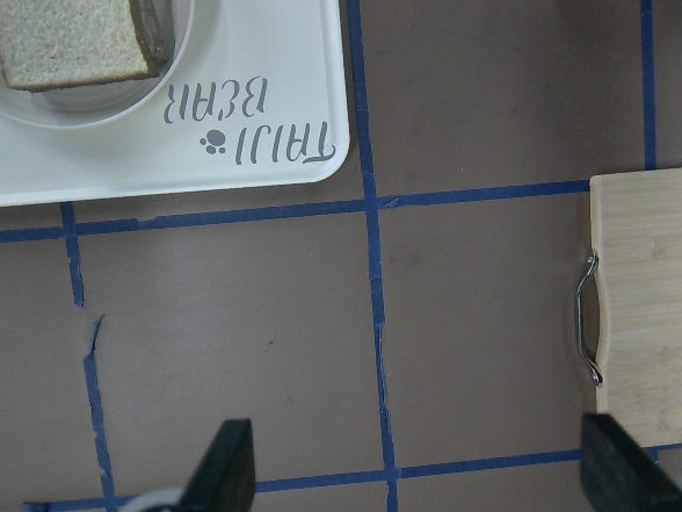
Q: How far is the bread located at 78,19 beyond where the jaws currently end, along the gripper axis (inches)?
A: 9.5in
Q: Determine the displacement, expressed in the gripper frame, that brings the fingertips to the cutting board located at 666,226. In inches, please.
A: 9.0in to the right, 1.2in up, 11.5in forward
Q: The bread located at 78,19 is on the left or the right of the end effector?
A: left
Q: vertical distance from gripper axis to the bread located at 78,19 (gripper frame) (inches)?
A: 7.2in up
